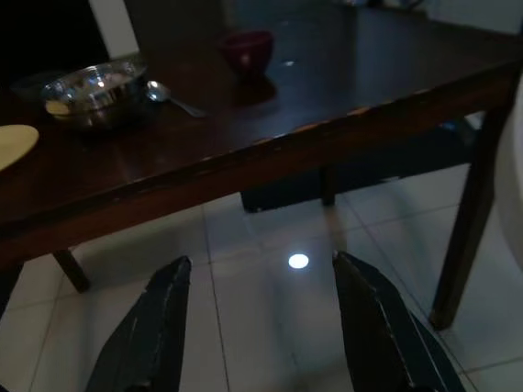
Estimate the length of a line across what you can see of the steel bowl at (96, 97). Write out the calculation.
Real span: about 14.6 cm
Opposite edges: (46, 110), (146, 85)
Apparent span = sqrt((146 - 46)^2 + (110 - 85)^2) = 103 px
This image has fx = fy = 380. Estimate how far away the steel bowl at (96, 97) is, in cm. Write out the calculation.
Depth = focal length * real span / apparent span = 380 * 14.6 / 103 = 53.9 cm
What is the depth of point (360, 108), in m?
0.471
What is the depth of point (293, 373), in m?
0.920
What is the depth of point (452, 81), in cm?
48.5
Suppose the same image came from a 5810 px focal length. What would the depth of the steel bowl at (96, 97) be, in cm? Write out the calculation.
Depth = focal length * real span / apparent span = 5810 * 14.6 / 103 = 823.6 cm
